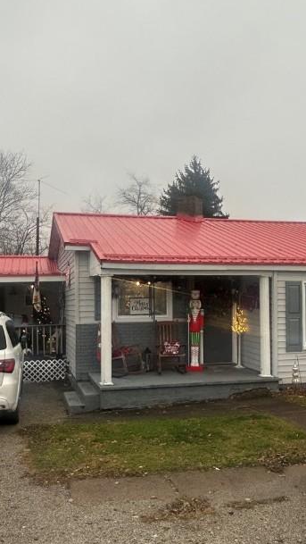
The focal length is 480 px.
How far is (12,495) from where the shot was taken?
4.62 m

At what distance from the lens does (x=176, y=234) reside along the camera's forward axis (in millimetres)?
11375

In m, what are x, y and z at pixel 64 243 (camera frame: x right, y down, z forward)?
(-1.76, -0.57, 9.55)

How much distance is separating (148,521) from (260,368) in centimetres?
651

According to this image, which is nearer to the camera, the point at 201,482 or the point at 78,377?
the point at 201,482

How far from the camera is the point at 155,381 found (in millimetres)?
8907

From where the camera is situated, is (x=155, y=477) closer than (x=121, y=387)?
Yes

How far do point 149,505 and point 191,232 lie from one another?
26.6ft

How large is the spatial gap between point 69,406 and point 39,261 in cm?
784

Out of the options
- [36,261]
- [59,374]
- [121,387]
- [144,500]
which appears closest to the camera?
[144,500]

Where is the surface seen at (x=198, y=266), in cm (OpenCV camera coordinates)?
(86, -10, 908)

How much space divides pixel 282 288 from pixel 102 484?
6.20 meters

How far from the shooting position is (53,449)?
6096 mm

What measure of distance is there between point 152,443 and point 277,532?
2692 millimetres

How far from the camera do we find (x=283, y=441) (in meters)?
6.28

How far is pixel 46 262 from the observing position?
1542cm

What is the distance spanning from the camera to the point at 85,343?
9.94 metres

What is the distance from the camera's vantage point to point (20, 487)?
4.82 meters

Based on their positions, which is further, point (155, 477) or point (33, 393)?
point (33, 393)

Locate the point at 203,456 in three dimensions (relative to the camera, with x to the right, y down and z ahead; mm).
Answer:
(609, 2211, 5696)

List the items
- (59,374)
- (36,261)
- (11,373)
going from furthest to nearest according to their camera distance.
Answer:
(36,261) → (59,374) → (11,373)

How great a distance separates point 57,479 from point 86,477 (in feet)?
0.99

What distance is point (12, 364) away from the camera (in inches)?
263
